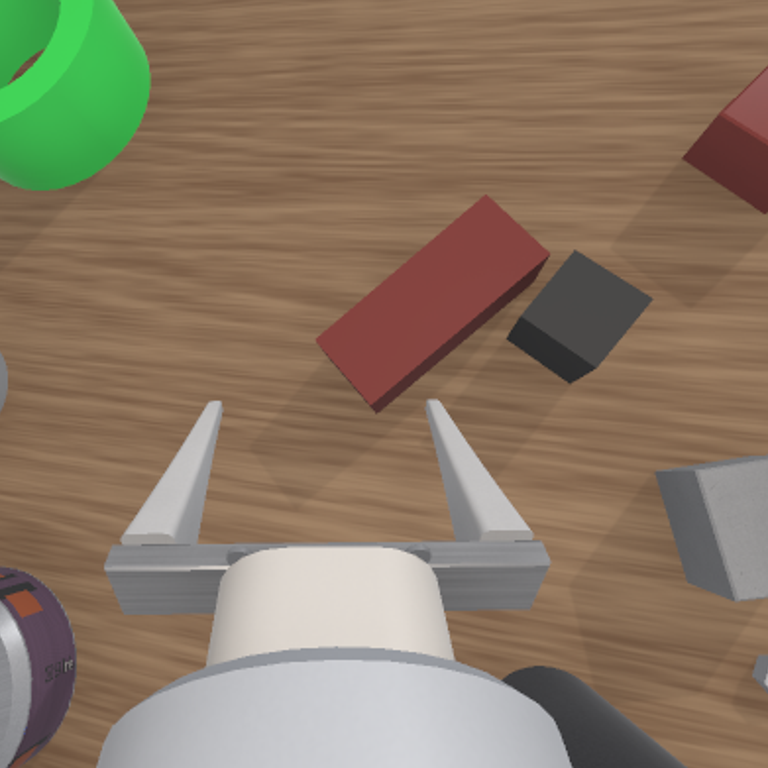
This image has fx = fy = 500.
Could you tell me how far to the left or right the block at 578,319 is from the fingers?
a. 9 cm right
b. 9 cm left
a
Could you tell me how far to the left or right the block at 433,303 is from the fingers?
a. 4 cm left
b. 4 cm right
b
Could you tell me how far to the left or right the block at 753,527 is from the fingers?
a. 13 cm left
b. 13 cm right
b
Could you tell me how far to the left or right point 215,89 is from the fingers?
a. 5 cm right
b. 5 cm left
b
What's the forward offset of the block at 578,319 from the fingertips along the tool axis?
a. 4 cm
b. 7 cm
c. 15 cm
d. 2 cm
a
